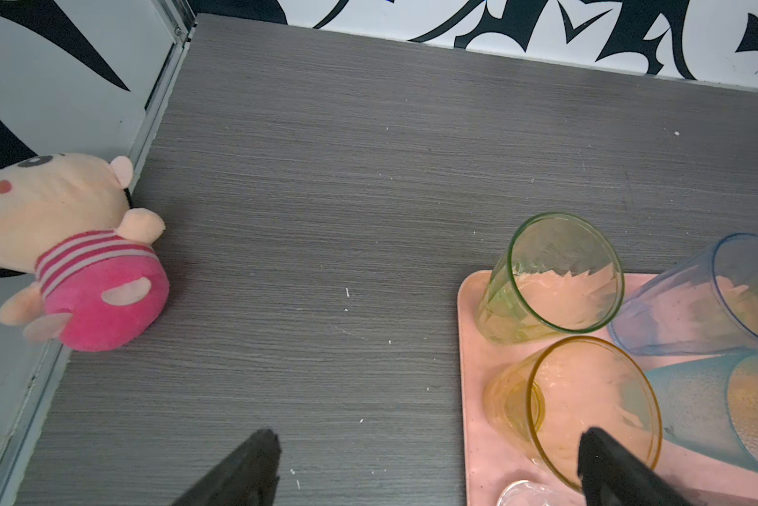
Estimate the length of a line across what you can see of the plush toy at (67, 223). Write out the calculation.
Actual size ≈ 15.9 cm
Edges: (67, 154), (67, 345)
Size in the image = 345 - 154 = 191 px
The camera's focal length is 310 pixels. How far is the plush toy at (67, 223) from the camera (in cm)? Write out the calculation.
Distance = focal length × actual size / size in the image = 310 × 15.9 / 191 = 25.8 cm
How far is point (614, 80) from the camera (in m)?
0.511
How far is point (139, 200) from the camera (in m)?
0.349
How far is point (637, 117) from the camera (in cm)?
48.6
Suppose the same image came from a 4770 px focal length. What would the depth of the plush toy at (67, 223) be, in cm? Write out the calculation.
Distance = focal length × actual size / size in the image = 4770 × 15.9 / 191 = 397.1 cm
